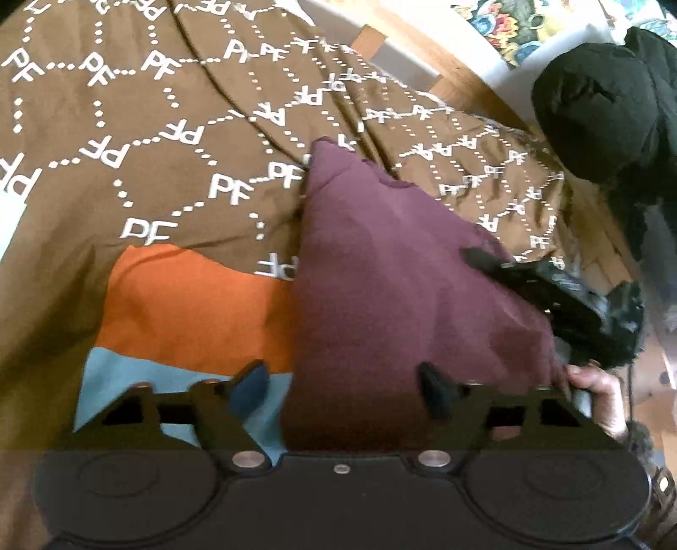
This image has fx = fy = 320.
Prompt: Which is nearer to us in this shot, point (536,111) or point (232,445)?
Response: Of point (536,111) and point (232,445), the one in front from the camera's view is point (232,445).

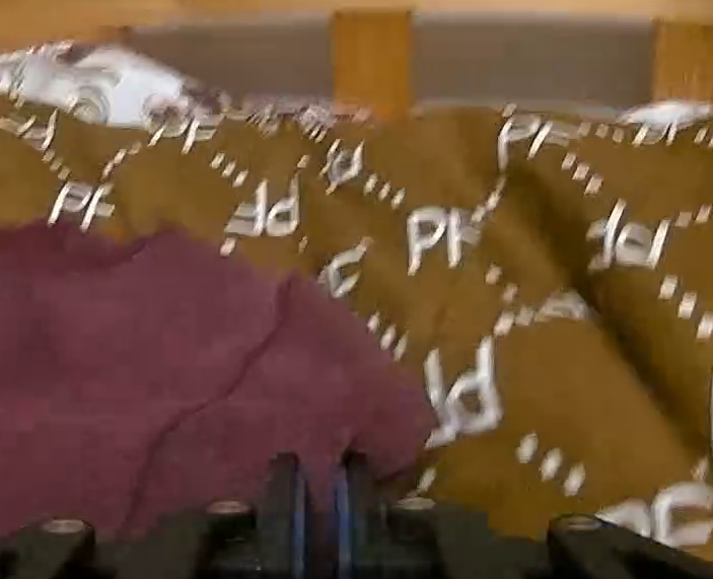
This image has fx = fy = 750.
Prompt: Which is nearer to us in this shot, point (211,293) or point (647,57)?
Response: Of point (211,293) and point (647,57), the one in front from the camera's view is point (211,293).

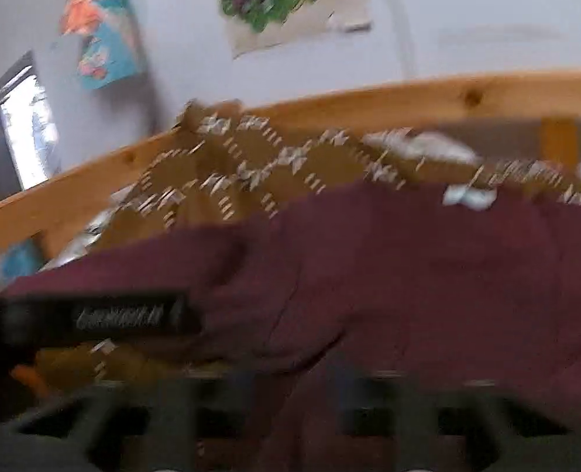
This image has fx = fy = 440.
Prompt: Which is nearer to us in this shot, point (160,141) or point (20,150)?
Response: Of point (160,141) and point (20,150), the one in front from the camera's view is point (160,141).

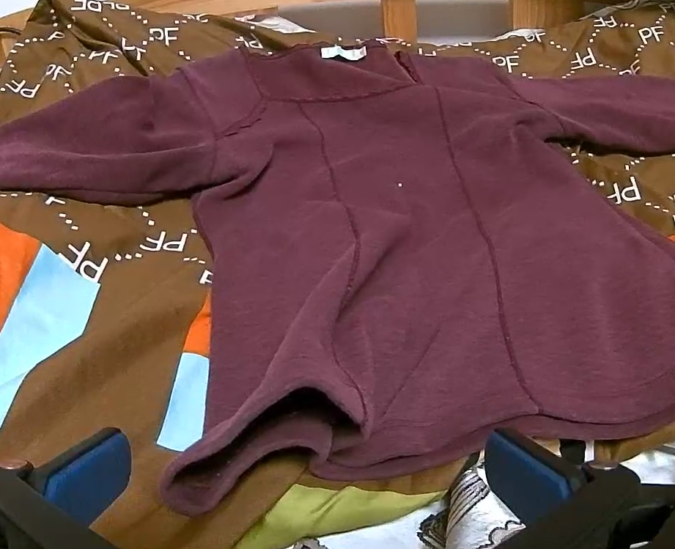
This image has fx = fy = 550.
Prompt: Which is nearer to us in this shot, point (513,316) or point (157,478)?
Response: Of point (513,316) and point (157,478), the one in front from the camera's view is point (157,478).

